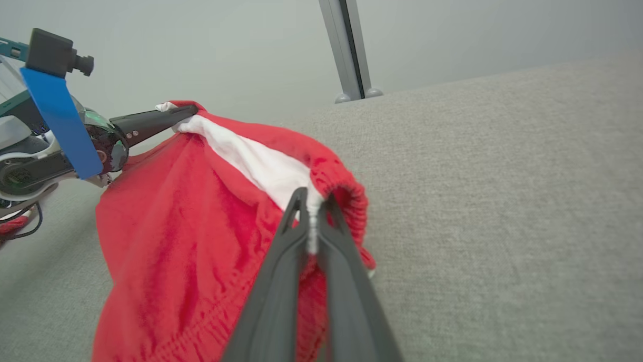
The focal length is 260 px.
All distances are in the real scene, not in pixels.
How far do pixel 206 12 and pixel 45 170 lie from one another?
47.8 centimetres

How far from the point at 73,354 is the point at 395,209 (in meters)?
0.22

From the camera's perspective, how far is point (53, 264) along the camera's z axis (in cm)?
21.9

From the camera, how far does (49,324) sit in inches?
6.57

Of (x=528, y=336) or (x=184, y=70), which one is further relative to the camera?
(x=184, y=70)

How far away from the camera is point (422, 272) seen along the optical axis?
12.4 centimetres

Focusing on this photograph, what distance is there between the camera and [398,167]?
18.2cm

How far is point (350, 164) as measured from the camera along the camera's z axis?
0.653 ft

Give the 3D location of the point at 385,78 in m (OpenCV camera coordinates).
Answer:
(0.134, -0.216, 0.546)

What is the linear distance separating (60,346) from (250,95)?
574 millimetres

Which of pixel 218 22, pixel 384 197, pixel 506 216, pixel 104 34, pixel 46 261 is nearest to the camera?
pixel 506 216

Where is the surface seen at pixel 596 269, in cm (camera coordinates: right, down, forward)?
(11.6, 3.7, 10.5)

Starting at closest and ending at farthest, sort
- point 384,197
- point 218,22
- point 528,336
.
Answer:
point 528,336 → point 384,197 → point 218,22

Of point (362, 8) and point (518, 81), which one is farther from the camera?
point (362, 8)

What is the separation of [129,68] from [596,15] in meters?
0.98

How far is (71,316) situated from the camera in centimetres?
16.5

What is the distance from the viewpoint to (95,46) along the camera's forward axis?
2.026ft

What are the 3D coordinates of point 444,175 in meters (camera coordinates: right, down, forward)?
(0.078, -0.003, 0.166)

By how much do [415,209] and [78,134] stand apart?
247 mm

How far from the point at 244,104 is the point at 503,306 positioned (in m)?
0.66

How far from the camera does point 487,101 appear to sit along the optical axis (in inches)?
8.53

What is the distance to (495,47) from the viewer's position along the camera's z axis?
1.522 ft
